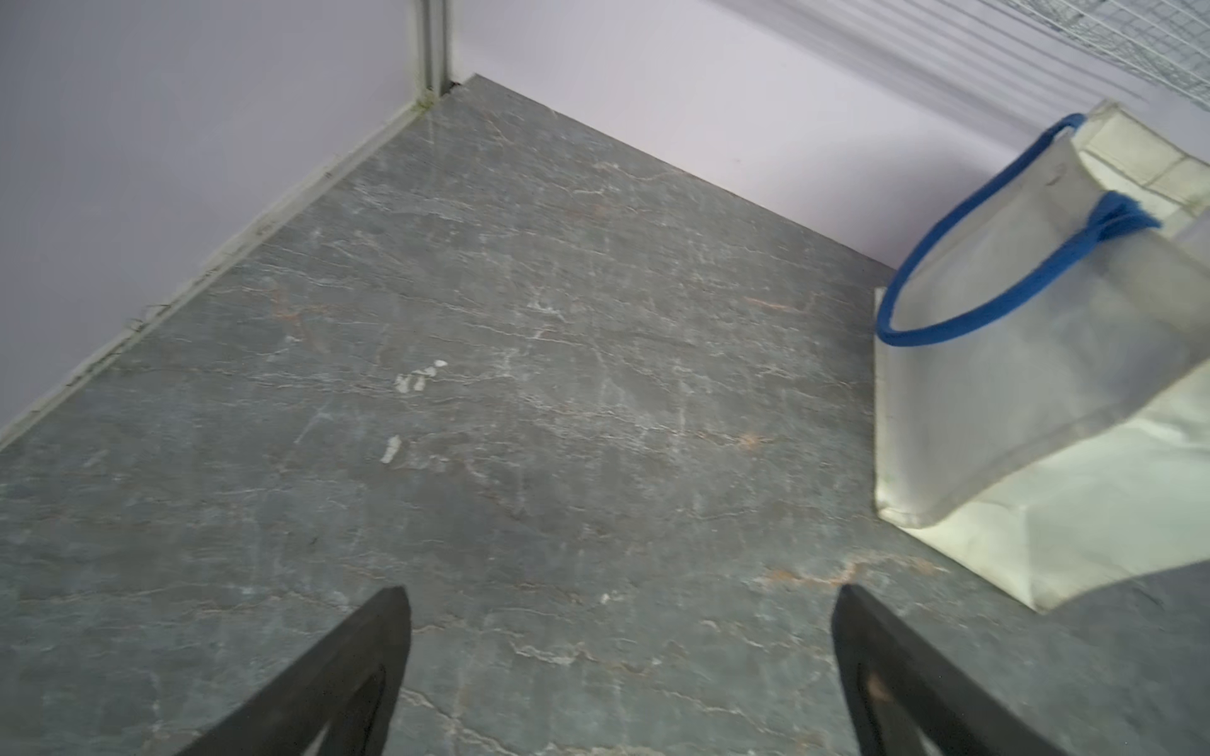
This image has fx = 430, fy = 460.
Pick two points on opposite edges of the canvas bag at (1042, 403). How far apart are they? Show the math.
Physical span ≈ 35.8 cm
Edges: (1042, 135), (1042, 609)
Apparent span = 609 − 135 = 474 px
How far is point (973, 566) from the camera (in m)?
0.348
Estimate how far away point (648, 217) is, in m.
0.486
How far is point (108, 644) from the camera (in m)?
0.191
